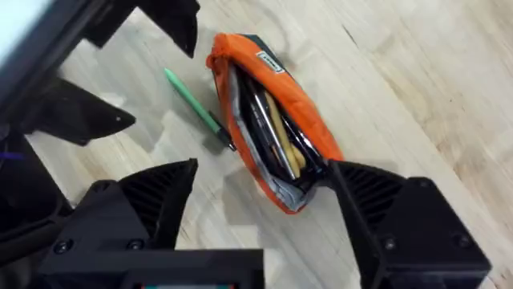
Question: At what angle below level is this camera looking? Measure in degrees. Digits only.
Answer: 85

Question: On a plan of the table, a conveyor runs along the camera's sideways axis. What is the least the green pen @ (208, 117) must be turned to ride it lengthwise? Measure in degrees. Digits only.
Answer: 47

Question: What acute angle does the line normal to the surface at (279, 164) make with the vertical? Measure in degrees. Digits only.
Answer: 22

